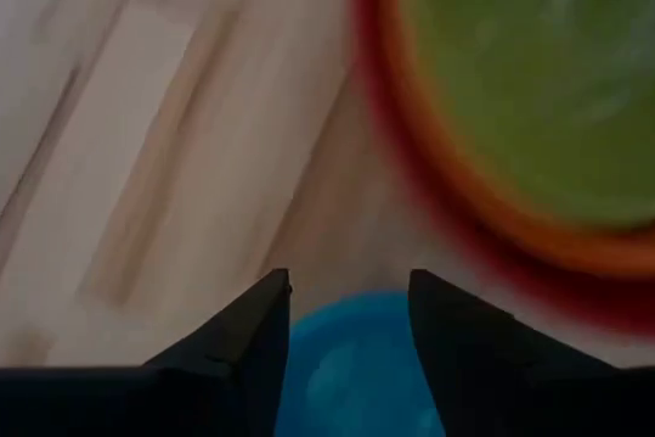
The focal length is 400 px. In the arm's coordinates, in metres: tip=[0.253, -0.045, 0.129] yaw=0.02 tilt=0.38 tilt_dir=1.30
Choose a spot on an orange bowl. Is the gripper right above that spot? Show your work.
Orange bowl: pixel (588, 253)
Where the gripper would land: (315, 256)
Gap right in the image ≈ 0.115 m
Gap up in the image ≈ 0.005 m
Image right, in the arm's axes = (cos(yaw), sin(yaw)) = (cos(0.02), sin(0.02)) = (1.000, 0.020)
Image up, in the arm's axes = (-sin(yaw), cos(yaw)) = (-0.020, 1.000)
Move = gap right × image right + gap up × image up = 0.115 × (1.000, 0.020) + 0.005 × (-0.020, 1.000) = (0.115, 0.007) m
Goal = tip + move = (0.253, -0.045) + (0.115, 0.007) = (0.368, -0.038) m
Length of the move = √(0.115² + 0.007²) = 0.115 m
Lined up (within 0.02 m)? 0.115 ≥ 0.02, so no
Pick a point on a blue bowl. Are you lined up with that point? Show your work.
Blue bowl: pixel (356, 392)
Where the gripper would land: (315, 256)
Gap right in the image ≈ 0.025 m
Gap up in the image ≈ -0.086 m
Image right, in the arm's axes = (cos(yaw), sin(yaw)) = (cos(0.02), sin(0.02)) = (1.000, 0.020)
Image up, in the arm's axes = (-sin(yaw), cos(yaw)) = (-0.020, 1.000)
Move = gap right × image right + gap up × image up = 0.025 × (1.000, 0.020) + (-0.086) × (-0.020, 1.000) = (0.027, -0.085) m
Goal = tip + move = (0.253, -0.045) + (0.027, -0.085) = (0.280, -0.130) m
Length of the move = √(0.027² + (-0.085)²) = 0.089 m
Lined up (within 0.02 m)? 0.089 ≥ 0.02, so no
